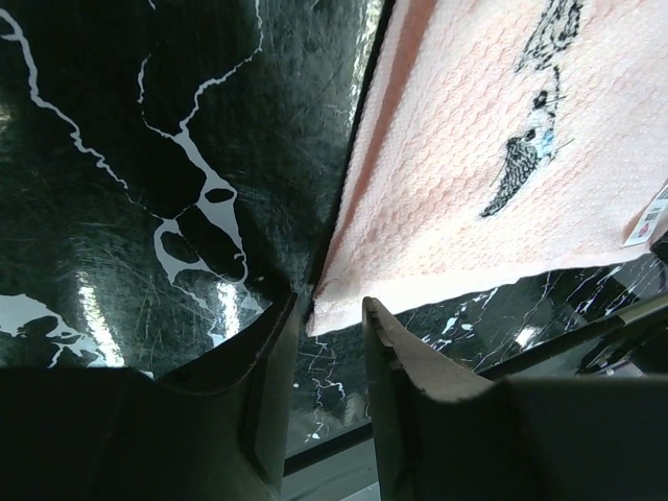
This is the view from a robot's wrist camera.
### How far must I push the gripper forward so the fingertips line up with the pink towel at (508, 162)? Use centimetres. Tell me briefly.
Something like 3.9 centimeters.

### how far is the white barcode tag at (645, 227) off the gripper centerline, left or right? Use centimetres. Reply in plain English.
18.4 centimeters to the right to line up with the white barcode tag at (645, 227).

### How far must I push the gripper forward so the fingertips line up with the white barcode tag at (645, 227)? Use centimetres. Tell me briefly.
8.5 centimeters forward.

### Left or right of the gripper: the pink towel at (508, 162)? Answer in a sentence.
The answer is right.

